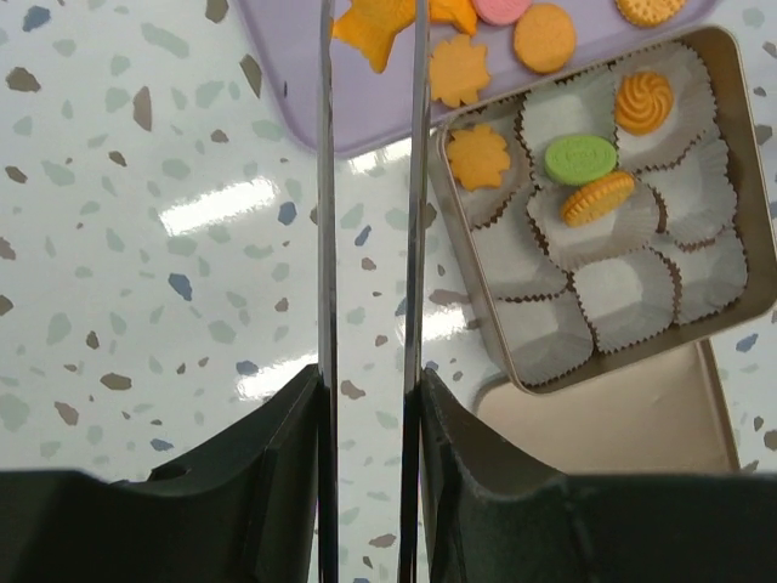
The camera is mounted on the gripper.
In reality, the green cookie seen at (578, 160) is forty-four millimetres wide.
Measured point to point, the green cookie seen at (578, 160) and the orange cookie seen at (546, 37) are eighty-four millimetres apart.
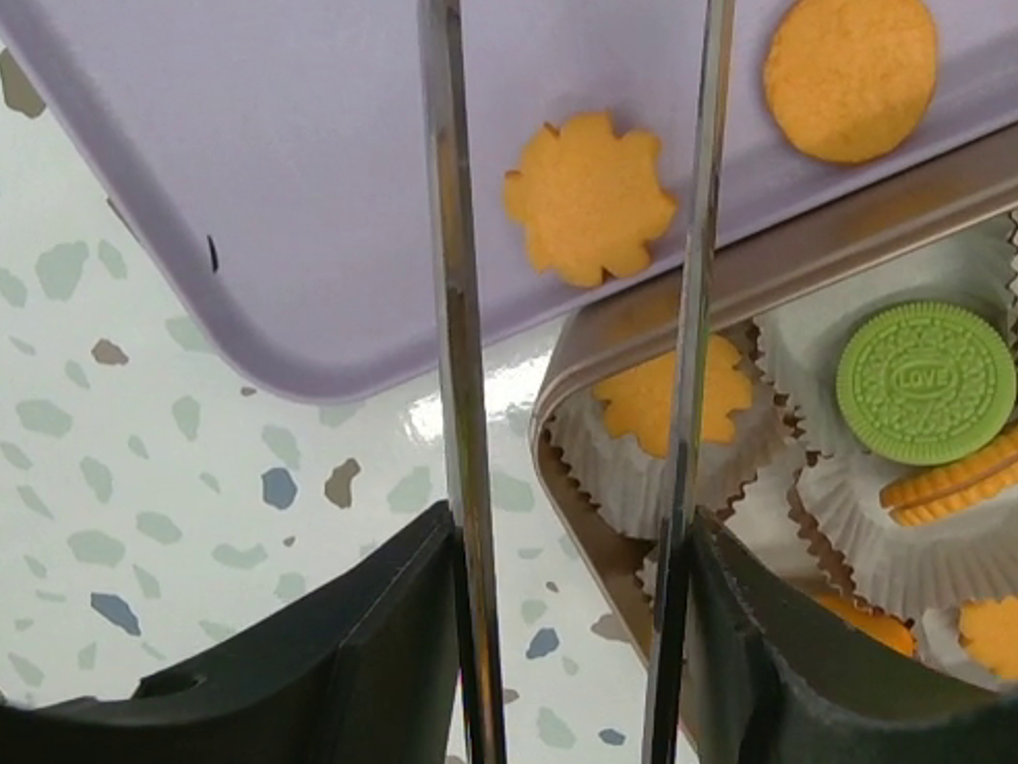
In reality, the orange flower cookie seen at (588, 199) is thirty-seven millimetres wide.
Measured point to point, the purple tray seen at (216, 34) and the round orange cookie seen at (849, 71) are one hundred sixty millimetres apart.
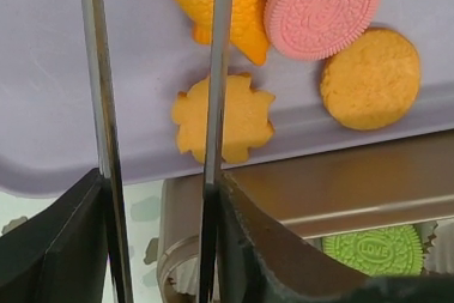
In reality, the round orange cookie seen at (369, 82) is forty-two millimetres wide.
